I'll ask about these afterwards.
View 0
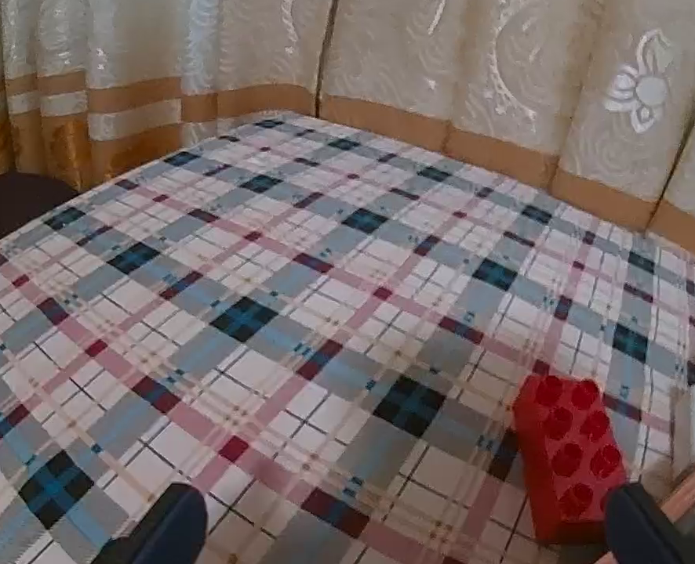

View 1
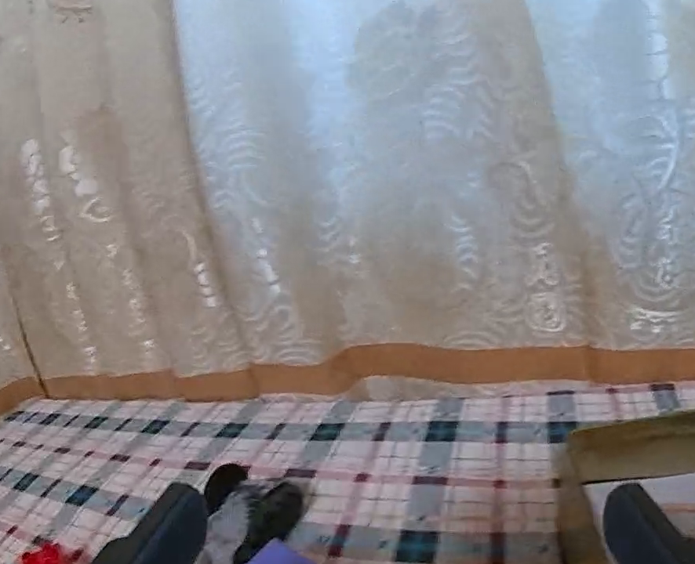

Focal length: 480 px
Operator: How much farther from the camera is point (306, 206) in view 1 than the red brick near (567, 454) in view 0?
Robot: 232mm
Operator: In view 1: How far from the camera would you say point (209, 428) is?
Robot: Around 382mm
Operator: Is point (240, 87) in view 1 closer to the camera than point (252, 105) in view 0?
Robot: Yes
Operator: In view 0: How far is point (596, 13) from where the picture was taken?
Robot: Around 278mm
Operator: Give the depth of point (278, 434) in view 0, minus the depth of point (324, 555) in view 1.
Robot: -59mm
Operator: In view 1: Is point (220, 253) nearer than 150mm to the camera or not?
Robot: No
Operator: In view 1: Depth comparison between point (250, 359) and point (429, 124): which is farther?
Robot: Point (250, 359)
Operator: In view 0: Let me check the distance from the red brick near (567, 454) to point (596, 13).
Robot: Around 311mm
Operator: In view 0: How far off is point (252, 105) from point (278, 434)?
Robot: Around 390mm
